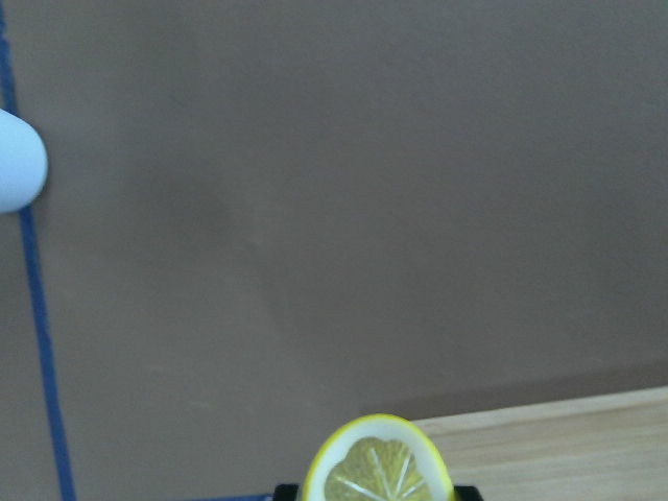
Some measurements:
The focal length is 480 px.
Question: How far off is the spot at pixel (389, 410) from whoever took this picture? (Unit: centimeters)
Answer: Maybe 26.5 centimetres.

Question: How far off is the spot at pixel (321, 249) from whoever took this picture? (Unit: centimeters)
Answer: It's about 26.9 centimetres away.

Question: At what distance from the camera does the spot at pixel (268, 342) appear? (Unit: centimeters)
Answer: Around 27.5 centimetres.

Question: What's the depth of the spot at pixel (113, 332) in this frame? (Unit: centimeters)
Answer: Looks like 29.0 centimetres.

